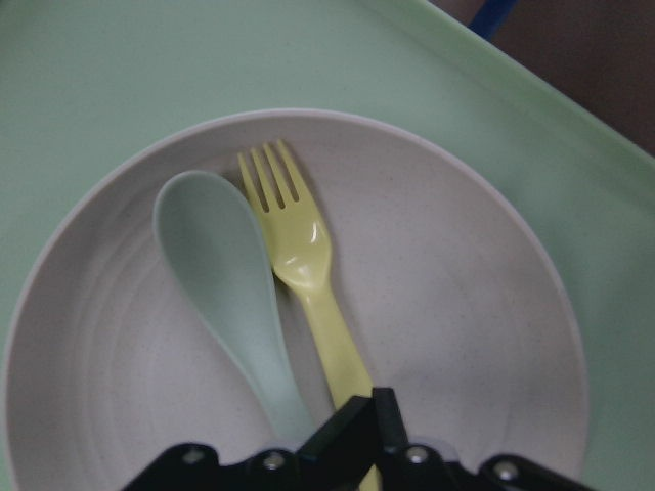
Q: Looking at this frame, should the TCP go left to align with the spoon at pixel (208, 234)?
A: yes
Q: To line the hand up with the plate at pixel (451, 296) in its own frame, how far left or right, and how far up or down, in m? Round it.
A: 0.04 m to the right, 0.04 m up
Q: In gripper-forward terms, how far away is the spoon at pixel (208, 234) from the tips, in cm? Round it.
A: 3 cm
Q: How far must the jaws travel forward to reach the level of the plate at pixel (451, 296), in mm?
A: 33 mm
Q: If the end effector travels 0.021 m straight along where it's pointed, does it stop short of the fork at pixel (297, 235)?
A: yes
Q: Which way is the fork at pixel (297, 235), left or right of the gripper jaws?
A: left
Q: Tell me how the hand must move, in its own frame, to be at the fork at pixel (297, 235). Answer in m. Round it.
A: 0.02 m to the left, 0.06 m up, 0.03 m forward
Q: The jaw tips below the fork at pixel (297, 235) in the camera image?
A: yes
